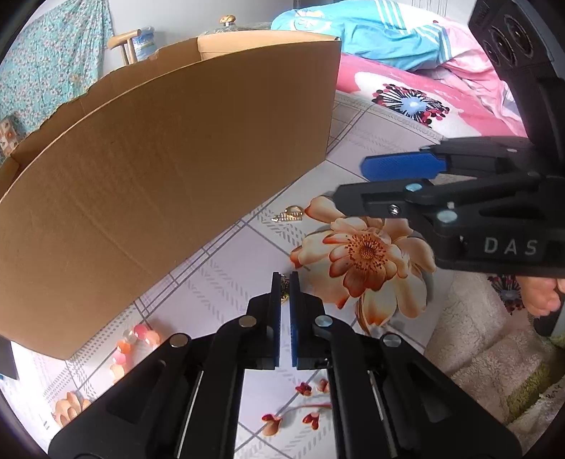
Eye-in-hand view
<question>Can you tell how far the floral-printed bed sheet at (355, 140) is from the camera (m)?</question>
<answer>Roughly 0.206 m</answer>
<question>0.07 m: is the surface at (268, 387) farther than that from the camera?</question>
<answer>Yes</answer>
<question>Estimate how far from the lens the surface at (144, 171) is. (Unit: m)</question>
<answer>Roughly 0.077 m</answer>
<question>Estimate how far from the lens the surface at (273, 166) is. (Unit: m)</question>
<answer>Roughly 0.145 m</answer>
